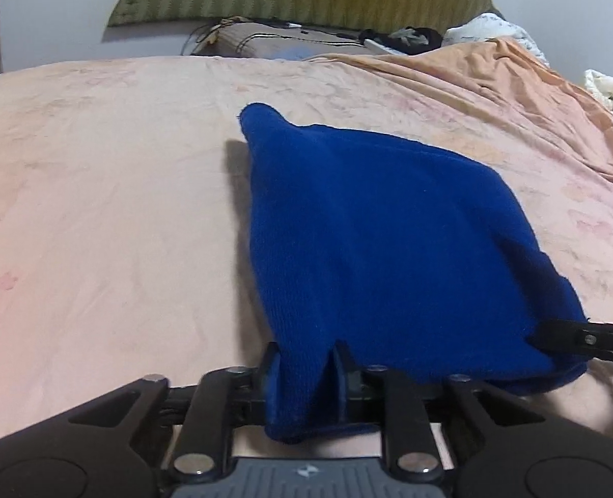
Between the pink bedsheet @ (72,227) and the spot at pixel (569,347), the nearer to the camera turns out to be the spot at pixel (569,347).
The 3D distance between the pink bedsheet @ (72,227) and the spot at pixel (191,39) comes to 128.3 centimetres.
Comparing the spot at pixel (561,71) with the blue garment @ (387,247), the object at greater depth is the spot at pixel (561,71).
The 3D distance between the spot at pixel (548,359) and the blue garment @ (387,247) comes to 10.9 centimetres.
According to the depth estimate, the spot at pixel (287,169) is 22.6 centimetres from the camera.
